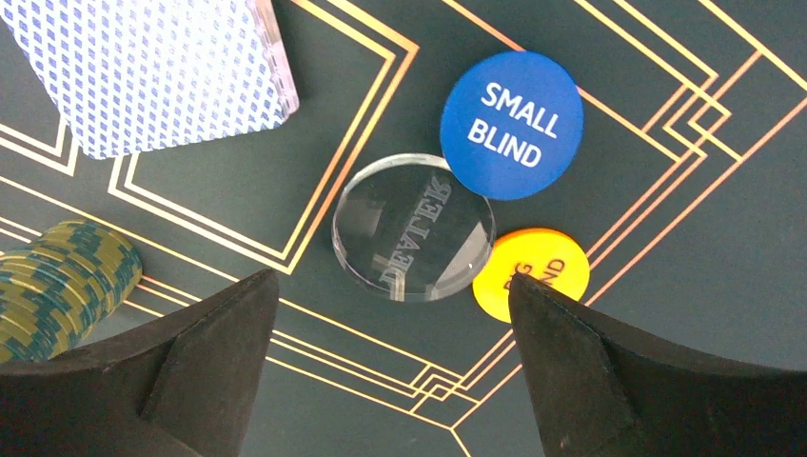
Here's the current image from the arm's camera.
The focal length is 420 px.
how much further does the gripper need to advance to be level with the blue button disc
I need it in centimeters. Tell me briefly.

Close to 3.2 cm.

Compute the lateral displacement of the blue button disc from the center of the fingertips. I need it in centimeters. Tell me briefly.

4.0 cm to the right, approximately.

